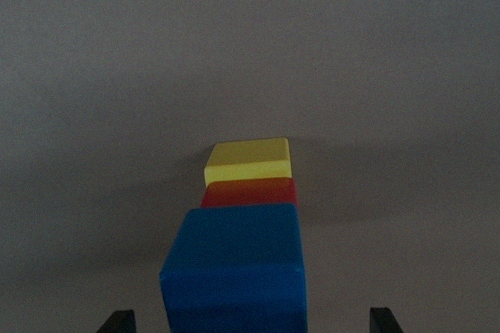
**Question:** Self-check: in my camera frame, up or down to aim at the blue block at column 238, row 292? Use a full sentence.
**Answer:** The gripper, to aim squarely at the blue block at column 238, row 292, must move in the image up.

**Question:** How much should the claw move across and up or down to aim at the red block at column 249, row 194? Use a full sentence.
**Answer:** To face the red block at column 249, row 194 head-on, the hand should translate 4 mm to the left and 42 mm up.

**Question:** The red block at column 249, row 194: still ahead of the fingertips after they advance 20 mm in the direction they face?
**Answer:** yes

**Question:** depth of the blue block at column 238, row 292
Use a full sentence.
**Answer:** From where the picture was taken, the blue block at column 238, row 292 is about 137 mm away.

